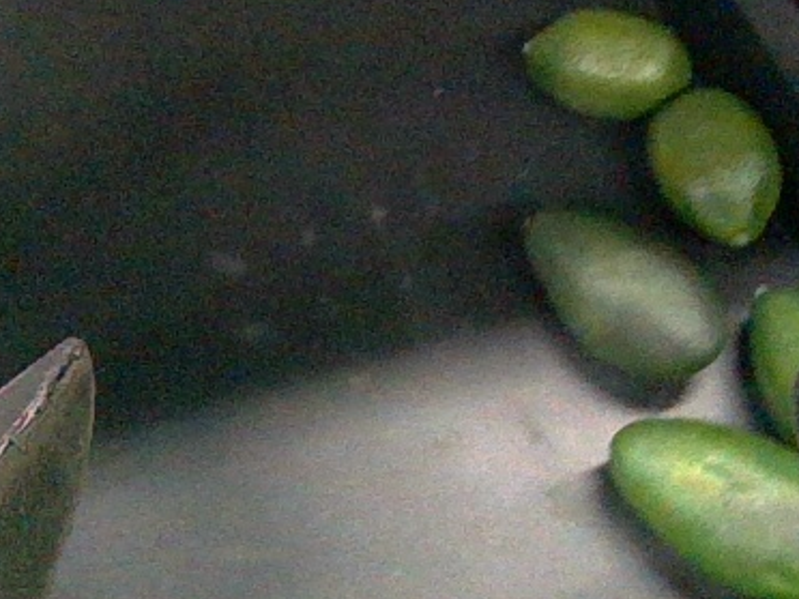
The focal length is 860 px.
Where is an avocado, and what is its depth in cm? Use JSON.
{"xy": [621, 293], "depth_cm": 34.9}
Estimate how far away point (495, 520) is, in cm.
35.7
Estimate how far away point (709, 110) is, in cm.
39.7
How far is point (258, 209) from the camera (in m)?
0.468
